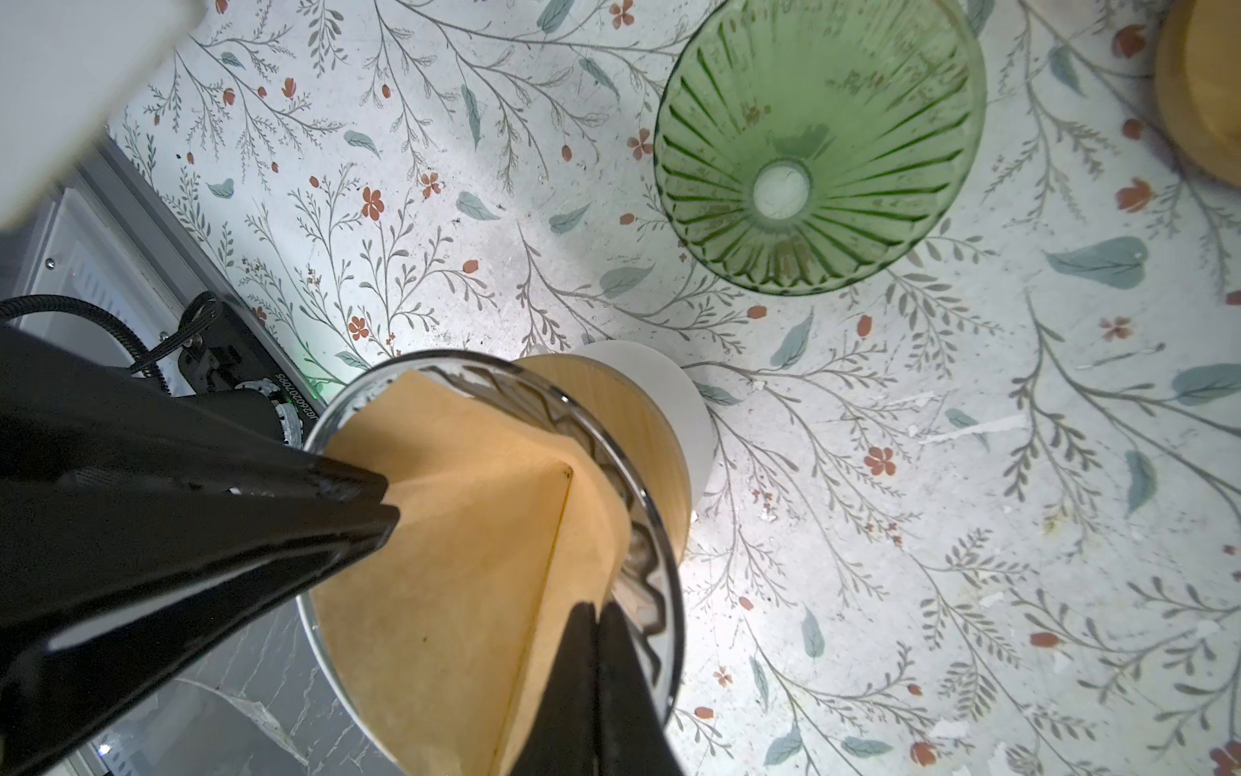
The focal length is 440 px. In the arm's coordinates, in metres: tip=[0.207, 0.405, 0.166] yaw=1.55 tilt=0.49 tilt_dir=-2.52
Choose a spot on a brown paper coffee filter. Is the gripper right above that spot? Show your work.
Brown paper coffee filter: pixel (441, 621)
Where the gripper would land: (680, 453)
Gap right in the image ≈ -0.053 m
Gap up in the image ≈ -0.018 m
Image right, in the arm's axes = (cos(yaw), sin(yaw)) = (cos(1.55), sin(1.55)) = (0.021, 1.000)
Image up, in the arm's axes = (-sin(yaw), cos(yaw)) = (-1.000, 0.021)
Move = gap right × image right + gap up × image up = -0.053 × (0.021, 1.000) + (-0.018) × (-1.000, 0.021) = (0.017, -0.053) m
New position = tip + move = (0.207, 0.405) + (0.017, -0.053) = (0.224, 0.352) m
Distance to move = √(0.017² + (-0.053)²) = 0.056 m
Lined up (within 0.02 m)? 0.056 ≥ 0.02, so no
